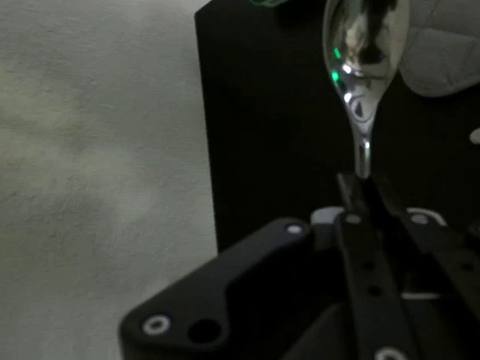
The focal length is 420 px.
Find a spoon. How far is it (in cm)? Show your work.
Location: (366, 5)
Edges: (323, 55), (398, 69)
Span in pixels = √((398 - 323)² + (69 - 55)²) = 76 px
Real span ≈ 3.0 cm
Distance from the camera = focal length × real span / span in pixels = 420 × 3.0 / 76 = 16.6 cm
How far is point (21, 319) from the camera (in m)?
0.291
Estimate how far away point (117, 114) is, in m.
0.437
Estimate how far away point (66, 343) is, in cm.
30.9
